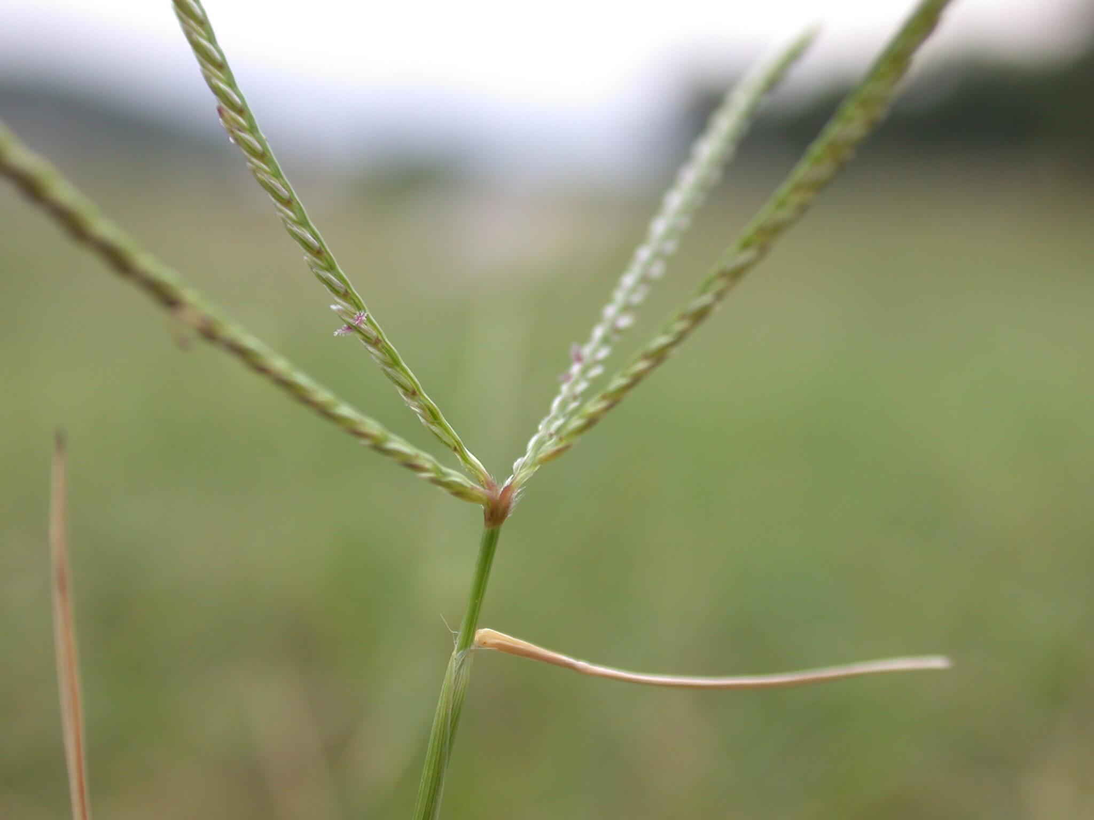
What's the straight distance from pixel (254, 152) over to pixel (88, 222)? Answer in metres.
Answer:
0.010 meters
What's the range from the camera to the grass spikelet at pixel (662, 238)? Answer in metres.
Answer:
0.059 meters
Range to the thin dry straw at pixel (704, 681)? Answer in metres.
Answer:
0.055 meters
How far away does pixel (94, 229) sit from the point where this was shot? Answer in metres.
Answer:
0.037 meters
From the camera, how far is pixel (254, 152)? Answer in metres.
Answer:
0.044 meters
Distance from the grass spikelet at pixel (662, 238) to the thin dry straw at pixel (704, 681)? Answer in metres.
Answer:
0.027 meters
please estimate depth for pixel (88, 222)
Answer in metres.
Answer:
0.036 meters
